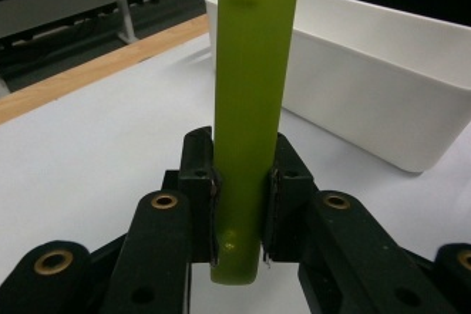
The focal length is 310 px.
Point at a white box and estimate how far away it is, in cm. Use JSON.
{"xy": [397, 73], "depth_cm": 22.5}
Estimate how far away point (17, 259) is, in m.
0.23
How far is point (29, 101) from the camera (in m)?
0.42
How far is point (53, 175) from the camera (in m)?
0.29
